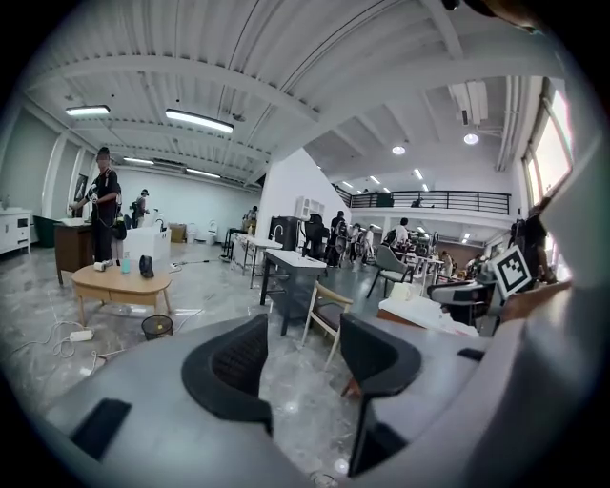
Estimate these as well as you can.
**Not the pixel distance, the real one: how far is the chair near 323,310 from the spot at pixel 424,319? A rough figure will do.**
approximately 87 centimetres

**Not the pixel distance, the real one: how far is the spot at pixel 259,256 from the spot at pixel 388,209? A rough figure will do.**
approximately 619 centimetres

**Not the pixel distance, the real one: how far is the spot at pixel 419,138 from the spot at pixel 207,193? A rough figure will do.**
approximately 961 centimetres

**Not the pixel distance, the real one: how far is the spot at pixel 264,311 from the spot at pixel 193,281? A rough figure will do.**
approximately 140 centimetres

